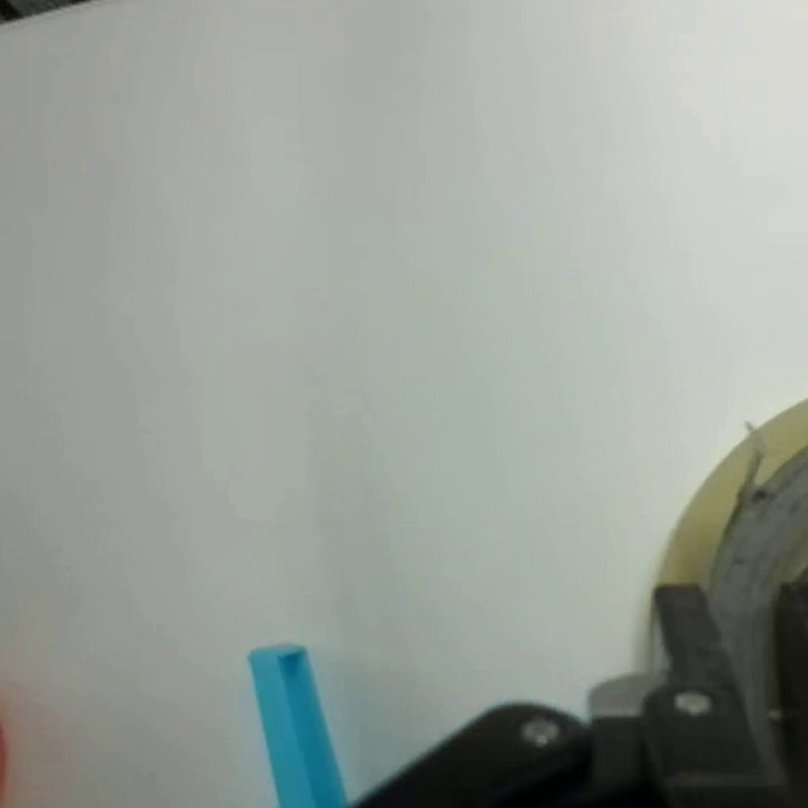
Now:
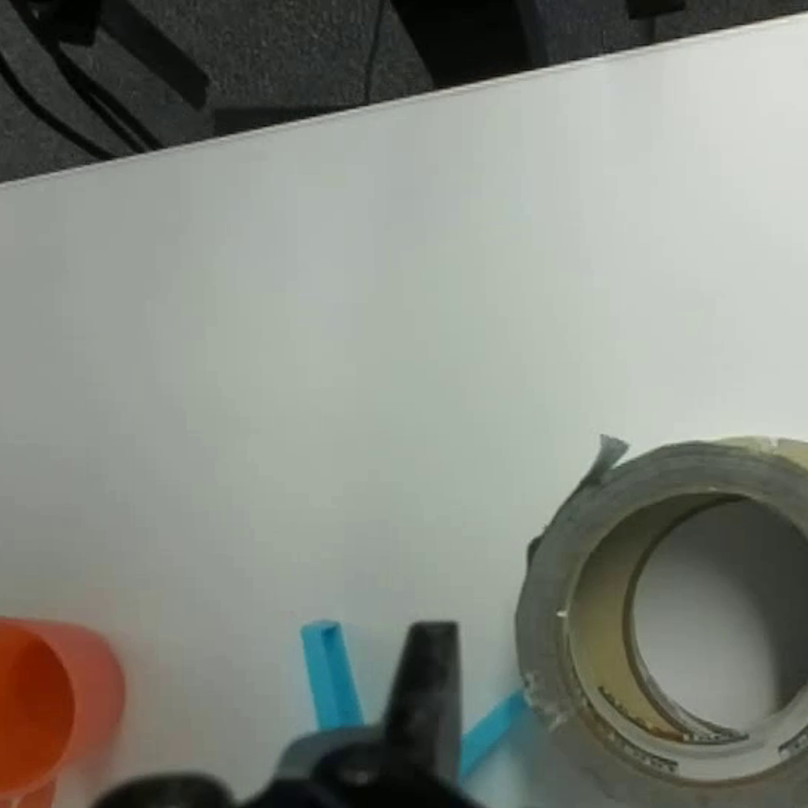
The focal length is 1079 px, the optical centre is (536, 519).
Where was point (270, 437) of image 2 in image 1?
[202, 391]
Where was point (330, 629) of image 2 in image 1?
[292, 655]
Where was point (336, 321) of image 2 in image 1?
[291, 226]
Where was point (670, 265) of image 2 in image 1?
[754, 127]
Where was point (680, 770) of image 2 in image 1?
out of view
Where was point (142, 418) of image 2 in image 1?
[23, 373]
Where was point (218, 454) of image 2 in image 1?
[130, 417]
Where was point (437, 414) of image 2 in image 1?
[436, 347]
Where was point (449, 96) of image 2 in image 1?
out of view
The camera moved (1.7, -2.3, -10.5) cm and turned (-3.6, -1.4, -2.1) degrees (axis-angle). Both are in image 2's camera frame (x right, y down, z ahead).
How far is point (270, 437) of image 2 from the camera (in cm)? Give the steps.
Match in image 1: (202, 391)
Lens distortion: small
With the camera's turn undone = (202, 391) rotated by (3.6, 1.4, 2.1) degrees = (234, 311)
Disparity in y = 311 - 437 = -126 px
Pixels from centre = 311 - 519 = -208 px
Depth = (focal length * move down - pixels from centre * move ahead) / disparity = (1079 * (-2.3) - (-208) * (-10.5)) / (-126) = (-2481.7 - 2184) / (-126) = -4665.7 / (-126) = 37.0 cm
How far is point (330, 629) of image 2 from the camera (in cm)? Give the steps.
Match in image 1: (292, 655)
Lens distortion: small
With the camera's turn undone = (292, 655) rotated by (3.6, 1.4, 2.1) degrees = (317, 578)
Disparity in y = 578 - 629 = -51 px
Pixels from centre = 578 - 519 = 59 px
Depth = (focal length * move down - pixels from centre * move ahead) / disparity = (1079 * (-2.3) - 59 * (-10.5)) / (-51) = (-2481.7 - (-619.5)) / (-51) = -1862.2 / (-51) = 36.5 cm
